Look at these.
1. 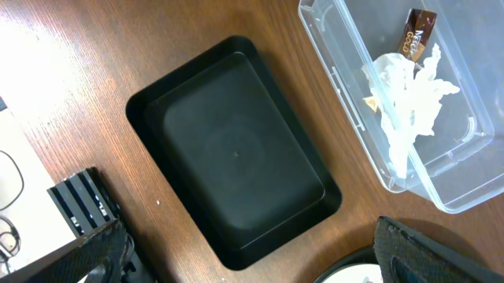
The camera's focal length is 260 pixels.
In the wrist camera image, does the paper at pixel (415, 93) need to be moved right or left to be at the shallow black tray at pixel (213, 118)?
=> Left
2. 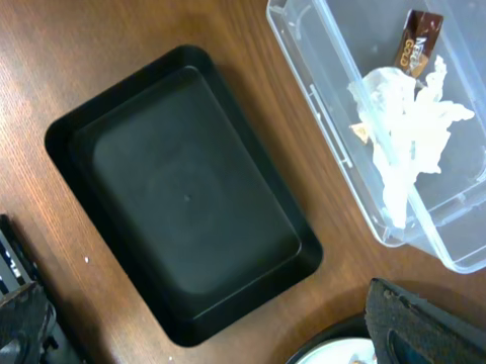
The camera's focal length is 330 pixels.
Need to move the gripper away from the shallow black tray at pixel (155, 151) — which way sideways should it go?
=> Right
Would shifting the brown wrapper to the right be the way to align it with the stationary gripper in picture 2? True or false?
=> False
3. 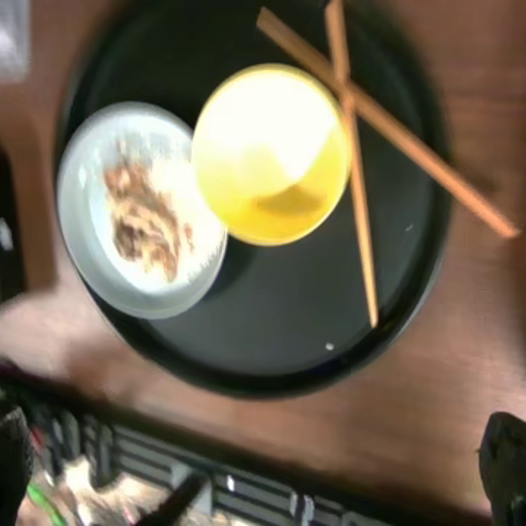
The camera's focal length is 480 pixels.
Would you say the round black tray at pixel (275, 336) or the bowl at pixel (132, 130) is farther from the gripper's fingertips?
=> The bowl
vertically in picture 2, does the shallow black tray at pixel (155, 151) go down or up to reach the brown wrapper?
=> Up
